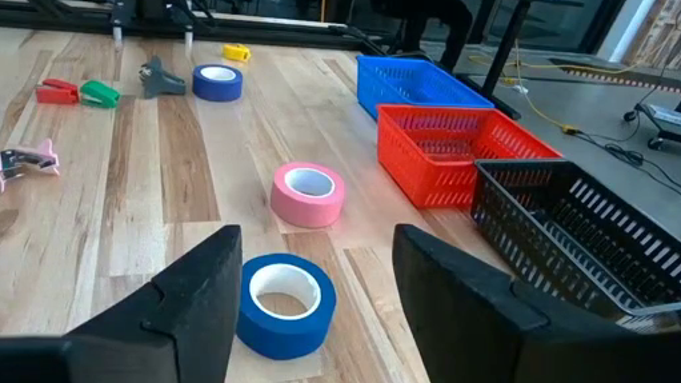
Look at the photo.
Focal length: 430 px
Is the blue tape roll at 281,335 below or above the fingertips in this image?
below
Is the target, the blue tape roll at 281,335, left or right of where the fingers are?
left
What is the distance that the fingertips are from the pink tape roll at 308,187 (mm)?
260
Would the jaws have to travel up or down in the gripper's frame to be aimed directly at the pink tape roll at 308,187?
down
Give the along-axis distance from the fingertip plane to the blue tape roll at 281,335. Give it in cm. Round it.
9
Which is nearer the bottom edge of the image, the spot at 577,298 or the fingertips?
the spot at 577,298
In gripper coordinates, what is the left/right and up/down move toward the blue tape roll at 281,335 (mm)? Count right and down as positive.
-11, 116
